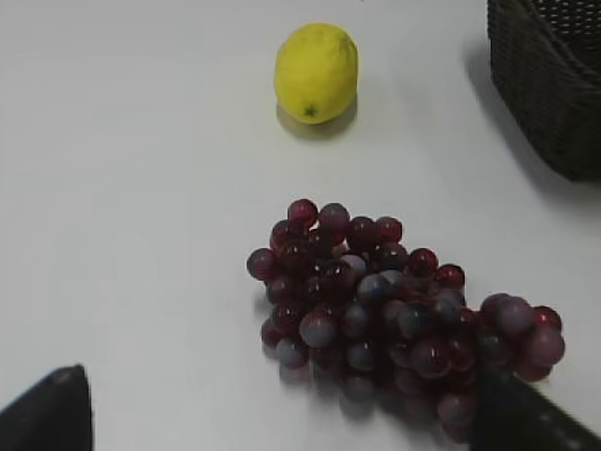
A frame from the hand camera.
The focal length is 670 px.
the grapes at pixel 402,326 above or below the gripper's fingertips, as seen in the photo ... Above.
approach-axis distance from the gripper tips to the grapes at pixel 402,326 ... 19 cm.
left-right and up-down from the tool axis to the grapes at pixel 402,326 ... Right 6 cm; down 8 cm.
